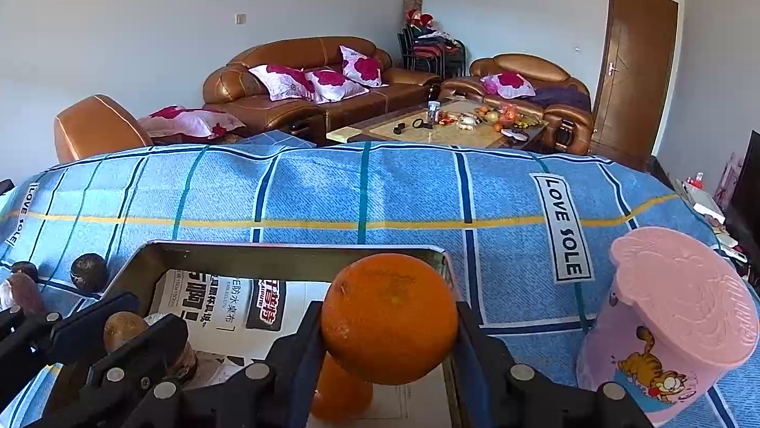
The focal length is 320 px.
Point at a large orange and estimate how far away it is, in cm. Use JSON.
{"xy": [389, 317], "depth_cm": 9.2}
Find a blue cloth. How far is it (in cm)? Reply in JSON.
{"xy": [474, 204], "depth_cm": 23.5}
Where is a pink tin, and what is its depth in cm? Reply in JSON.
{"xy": [660, 284], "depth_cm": 10.6}
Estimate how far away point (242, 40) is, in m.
2.143
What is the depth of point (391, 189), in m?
0.239
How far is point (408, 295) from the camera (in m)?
0.097
